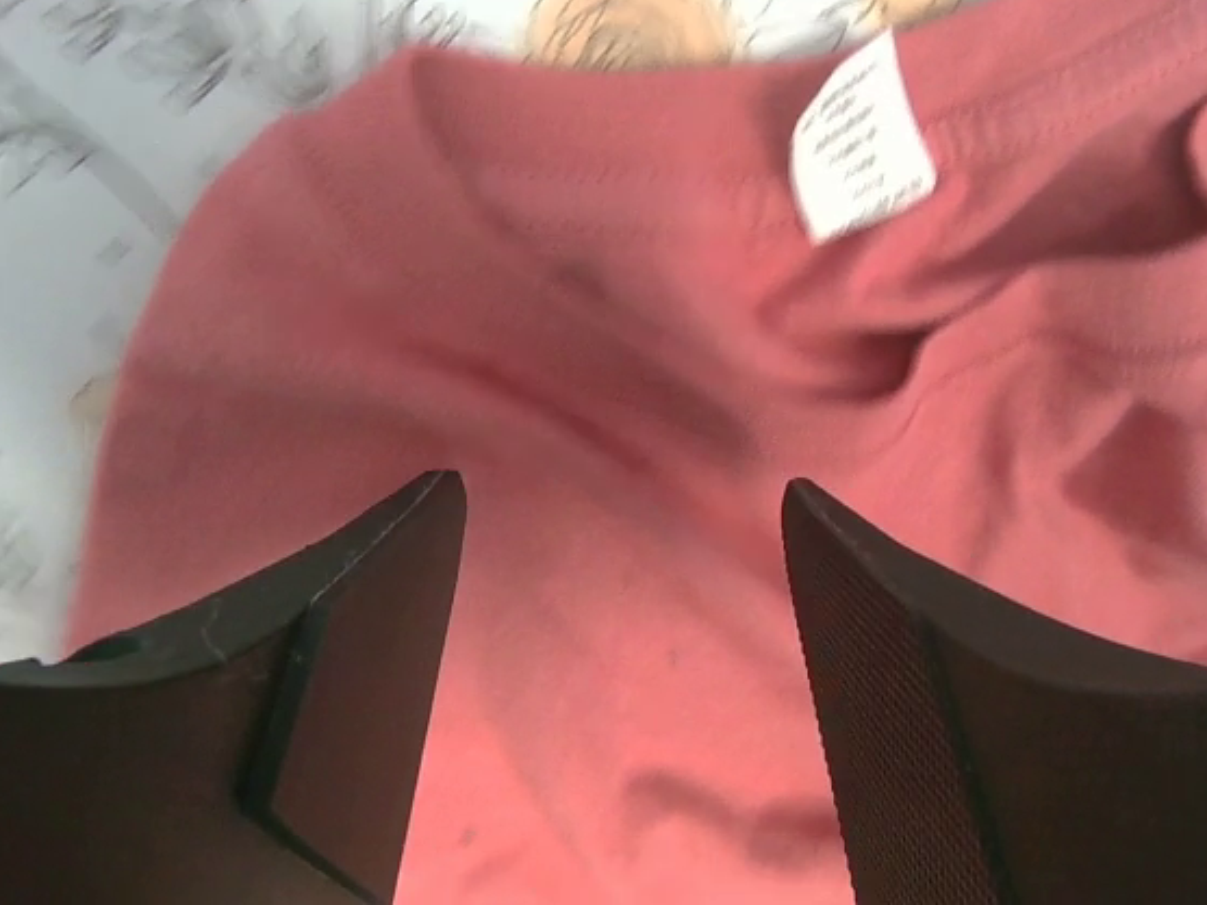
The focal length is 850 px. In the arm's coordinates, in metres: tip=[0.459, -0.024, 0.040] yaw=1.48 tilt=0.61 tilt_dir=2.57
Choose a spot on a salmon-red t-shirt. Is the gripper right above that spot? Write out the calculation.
Salmon-red t-shirt: at (537, 281)
Going straight down, the gripper lands at: (594, 463)
Offset right in the image: about -0.010 m
Offset up in the image: about 0.037 m
Image right, in the arm's axes = (cos(yaw), sin(yaw)) = (cos(1.48), sin(1.48)) = (0.091, 0.996)
Image up, in the arm's axes = (-sin(yaw), cos(yaw)) = (-0.996, 0.091)
Move = offset right * image right + offset up * image up = -0.010 * (0.091, 0.996) + 0.037 * (-0.996, 0.091) = (-0.038, -0.007) m
New position = tip + move = (0.459, -0.024) + (-0.038, -0.007) = (0.421, -0.031) m
Length of the move = sqrt((-0.038)^2 + (-0.007)^2) = 0.039 m
Lined up (within 0.02 m)? 0.039 >= 0.02, so no
